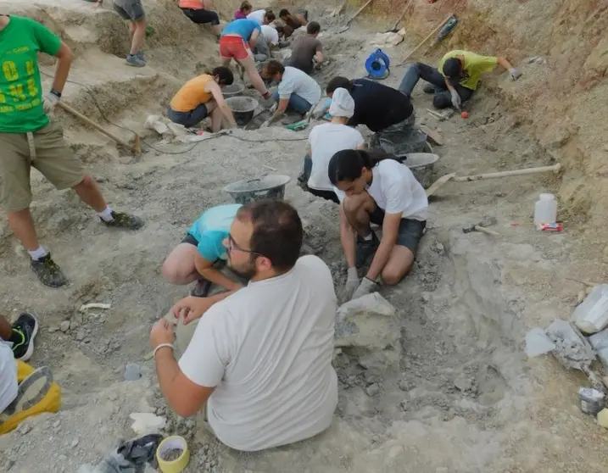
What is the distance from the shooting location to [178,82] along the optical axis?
26.0ft

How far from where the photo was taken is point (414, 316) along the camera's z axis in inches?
138

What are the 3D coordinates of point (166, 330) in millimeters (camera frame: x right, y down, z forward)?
(-586, 400, 2105)

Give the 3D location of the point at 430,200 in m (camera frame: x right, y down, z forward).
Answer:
(1.24, -0.35, 4.83)

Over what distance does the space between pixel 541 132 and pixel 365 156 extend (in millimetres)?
2391

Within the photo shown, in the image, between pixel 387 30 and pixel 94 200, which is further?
pixel 387 30

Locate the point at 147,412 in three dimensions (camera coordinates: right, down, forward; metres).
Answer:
(-0.81, 0.91, 2.55)

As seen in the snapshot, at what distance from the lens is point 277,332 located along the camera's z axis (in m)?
1.90

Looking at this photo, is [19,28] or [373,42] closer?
[19,28]

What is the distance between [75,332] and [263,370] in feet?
7.86

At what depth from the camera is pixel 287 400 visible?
207 cm

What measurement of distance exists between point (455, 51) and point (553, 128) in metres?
2.19

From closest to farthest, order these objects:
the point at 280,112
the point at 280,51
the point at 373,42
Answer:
the point at 280,112
the point at 373,42
the point at 280,51

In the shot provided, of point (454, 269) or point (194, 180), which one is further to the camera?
point (194, 180)

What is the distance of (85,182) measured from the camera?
13.3ft

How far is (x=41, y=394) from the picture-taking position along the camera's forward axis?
2.73 meters

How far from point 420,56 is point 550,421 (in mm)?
7072

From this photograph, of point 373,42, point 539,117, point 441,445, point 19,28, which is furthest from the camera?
point 373,42

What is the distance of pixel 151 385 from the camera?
272 centimetres

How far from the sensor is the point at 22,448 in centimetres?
243

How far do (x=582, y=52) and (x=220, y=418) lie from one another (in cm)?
497

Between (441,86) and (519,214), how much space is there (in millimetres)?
3253

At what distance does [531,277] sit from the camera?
314 centimetres
